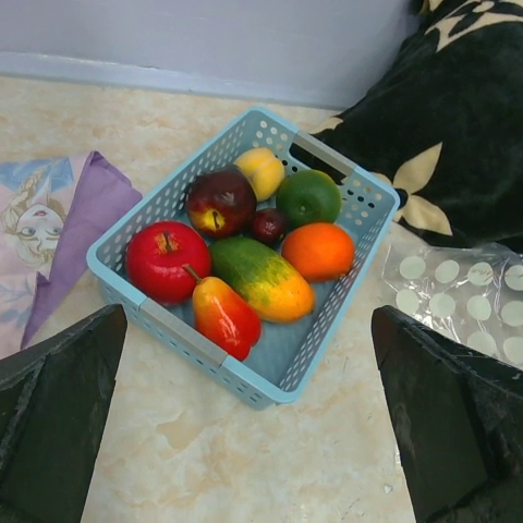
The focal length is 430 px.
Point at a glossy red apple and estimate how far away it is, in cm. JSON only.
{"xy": [167, 245], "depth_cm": 38.7}
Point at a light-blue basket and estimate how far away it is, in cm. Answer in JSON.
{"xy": [276, 373], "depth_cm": 42.2}
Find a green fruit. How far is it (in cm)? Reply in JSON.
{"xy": [307, 195], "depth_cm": 48.4}
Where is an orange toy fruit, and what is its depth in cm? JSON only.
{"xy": [319, 250], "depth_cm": 43.3}
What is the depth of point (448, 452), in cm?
9.2
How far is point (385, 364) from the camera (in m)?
0.14
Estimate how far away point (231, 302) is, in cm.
38.0
